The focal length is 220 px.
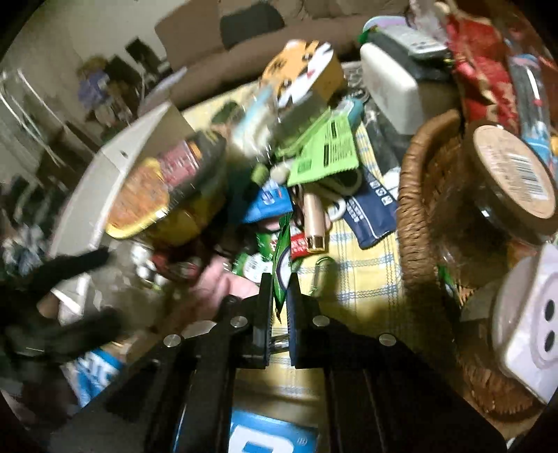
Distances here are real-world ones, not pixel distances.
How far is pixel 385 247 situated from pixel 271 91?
239 mm

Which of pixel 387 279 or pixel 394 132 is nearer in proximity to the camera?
pixel 387 279

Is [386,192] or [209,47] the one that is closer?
[386,192]

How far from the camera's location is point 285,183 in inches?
8.65

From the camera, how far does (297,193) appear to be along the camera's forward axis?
22.3 cm

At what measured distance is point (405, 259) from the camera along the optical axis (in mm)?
111

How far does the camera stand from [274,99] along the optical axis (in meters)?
0.248

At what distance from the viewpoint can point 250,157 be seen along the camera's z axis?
232 millimetres

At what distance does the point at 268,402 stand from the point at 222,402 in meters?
0.154

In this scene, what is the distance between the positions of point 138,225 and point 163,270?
6.1cm

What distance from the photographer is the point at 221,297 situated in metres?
0.205

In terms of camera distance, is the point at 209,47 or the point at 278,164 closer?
the point at 278,164

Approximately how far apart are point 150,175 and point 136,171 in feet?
0.176

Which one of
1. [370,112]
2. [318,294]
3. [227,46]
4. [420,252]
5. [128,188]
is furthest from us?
[227,46]

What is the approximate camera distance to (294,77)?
0.266m

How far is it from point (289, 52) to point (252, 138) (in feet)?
0.652

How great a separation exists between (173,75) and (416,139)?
152.0 centimetres

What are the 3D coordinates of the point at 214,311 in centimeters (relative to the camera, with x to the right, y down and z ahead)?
(-6.5, 8.8, 20.0)

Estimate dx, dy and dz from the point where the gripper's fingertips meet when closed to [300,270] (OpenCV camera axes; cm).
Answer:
(2.1, 0.7, 7.4)

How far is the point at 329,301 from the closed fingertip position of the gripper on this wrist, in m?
0.074

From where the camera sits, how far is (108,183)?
1.514 ft

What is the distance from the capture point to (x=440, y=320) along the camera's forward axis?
0.084m

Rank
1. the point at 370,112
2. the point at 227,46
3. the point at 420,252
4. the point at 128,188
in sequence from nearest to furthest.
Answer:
the point at 420,252 → the point at 128,188 → the point at 370,112 → the point at 227,46

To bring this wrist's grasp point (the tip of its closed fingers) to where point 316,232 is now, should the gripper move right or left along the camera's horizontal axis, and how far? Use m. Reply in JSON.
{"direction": "right", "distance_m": 0.034}

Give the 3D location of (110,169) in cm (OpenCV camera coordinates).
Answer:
(-48.2, -15.9, 46.4)

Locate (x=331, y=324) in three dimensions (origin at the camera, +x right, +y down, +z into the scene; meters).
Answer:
(0.021, 0.039, 0.077)

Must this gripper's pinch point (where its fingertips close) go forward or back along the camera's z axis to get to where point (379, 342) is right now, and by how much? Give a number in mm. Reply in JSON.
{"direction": "back", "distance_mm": 65}
